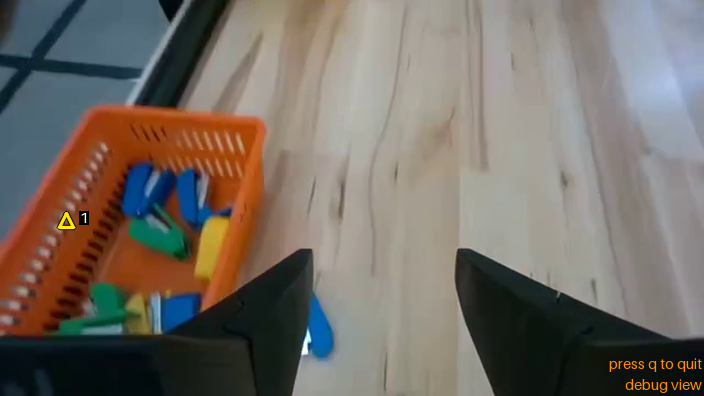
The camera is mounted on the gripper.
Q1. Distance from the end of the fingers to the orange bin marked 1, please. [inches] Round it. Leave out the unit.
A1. 8

